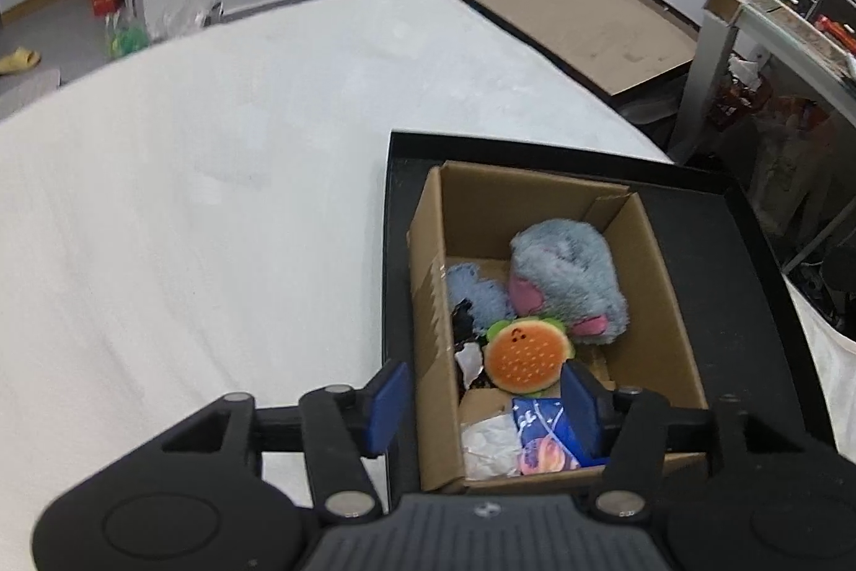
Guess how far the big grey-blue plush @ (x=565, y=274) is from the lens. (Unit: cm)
Around 30.6 cm.
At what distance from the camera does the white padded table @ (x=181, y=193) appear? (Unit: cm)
Approximately 36.0 cm.
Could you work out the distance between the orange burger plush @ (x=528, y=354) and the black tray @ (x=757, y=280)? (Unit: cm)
That's roughly 33.2 cm.
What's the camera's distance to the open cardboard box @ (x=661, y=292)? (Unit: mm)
The camera is 296 mm from the open cardboard box @ (x=661, y=292).
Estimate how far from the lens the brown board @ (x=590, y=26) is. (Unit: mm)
About 750 mm.
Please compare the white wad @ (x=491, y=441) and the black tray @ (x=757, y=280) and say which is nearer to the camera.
Should be the white wad.
